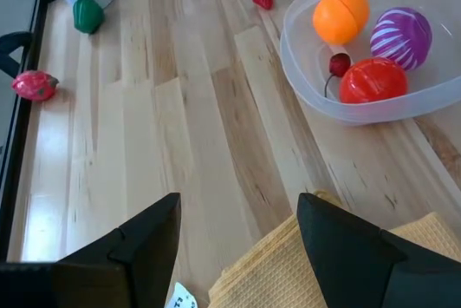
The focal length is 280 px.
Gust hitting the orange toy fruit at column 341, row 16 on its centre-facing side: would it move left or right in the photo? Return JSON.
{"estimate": "right"}
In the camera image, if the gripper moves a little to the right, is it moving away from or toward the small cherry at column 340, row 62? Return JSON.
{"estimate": "toward"}
